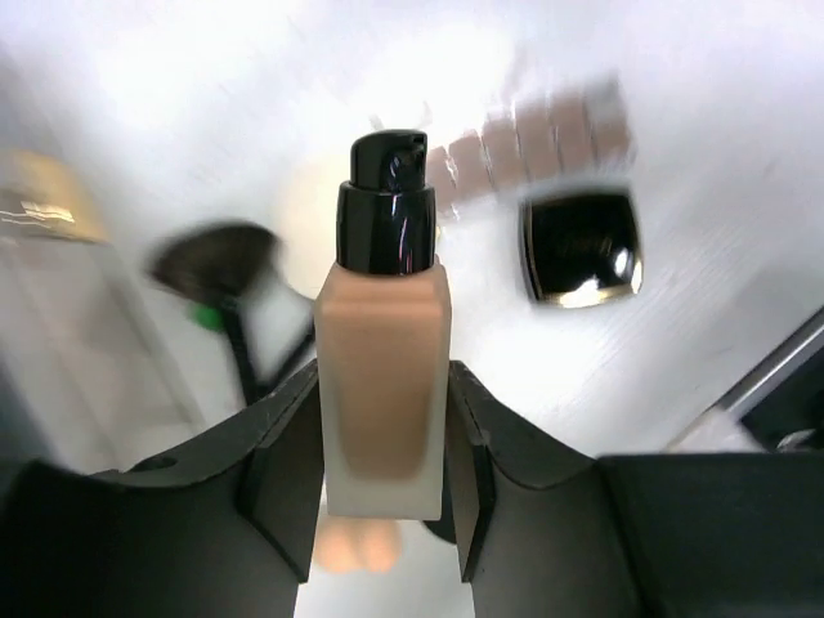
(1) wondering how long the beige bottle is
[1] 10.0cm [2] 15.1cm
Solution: [1]
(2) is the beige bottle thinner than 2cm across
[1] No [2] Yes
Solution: [1]
